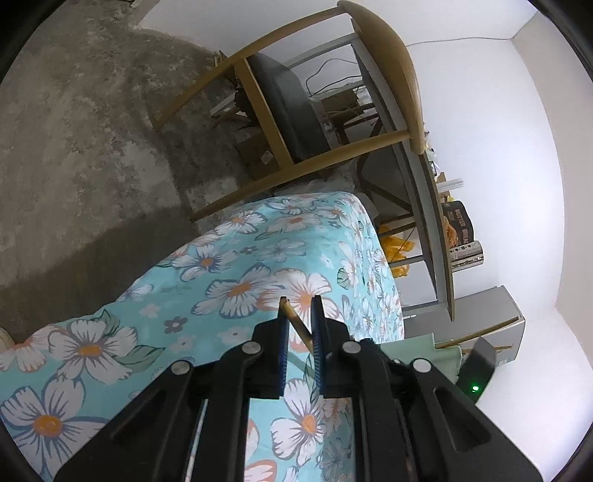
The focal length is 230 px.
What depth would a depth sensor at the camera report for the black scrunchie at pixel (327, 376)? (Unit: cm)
not in the image
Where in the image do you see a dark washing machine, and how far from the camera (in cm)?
not in this picture
